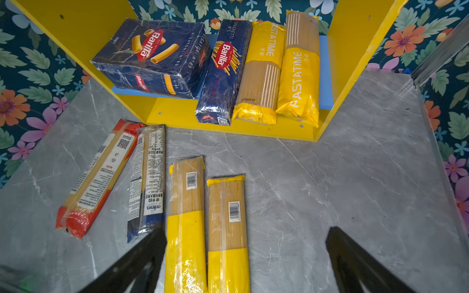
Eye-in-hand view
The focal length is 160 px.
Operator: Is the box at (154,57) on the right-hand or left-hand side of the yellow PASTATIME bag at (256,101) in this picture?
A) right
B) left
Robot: B
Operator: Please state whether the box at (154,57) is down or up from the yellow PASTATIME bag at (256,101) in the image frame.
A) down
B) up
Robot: B
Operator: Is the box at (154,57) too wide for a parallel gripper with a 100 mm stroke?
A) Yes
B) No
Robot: A
